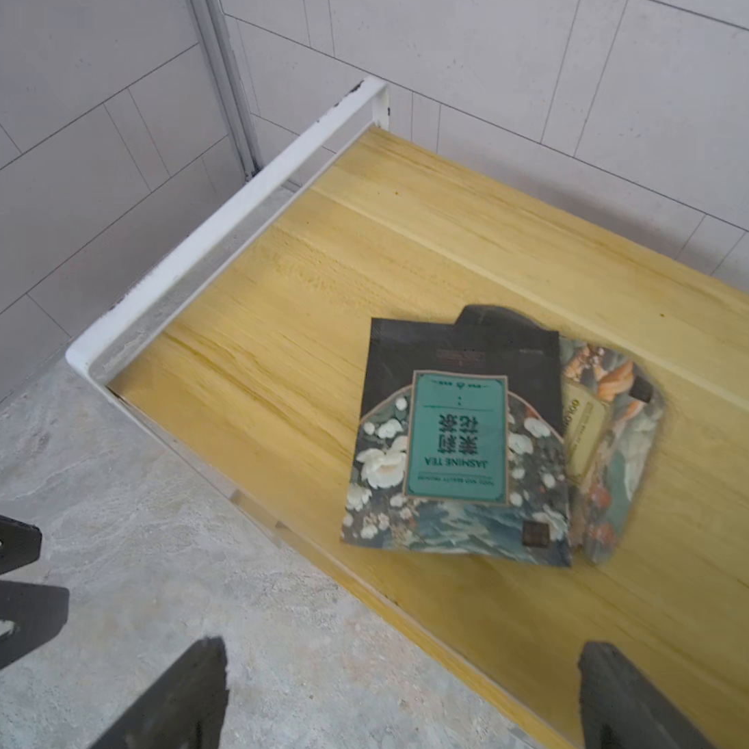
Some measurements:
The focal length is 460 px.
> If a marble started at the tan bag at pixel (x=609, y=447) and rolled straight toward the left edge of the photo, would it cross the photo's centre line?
yes
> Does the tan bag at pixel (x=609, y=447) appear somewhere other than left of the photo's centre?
yes
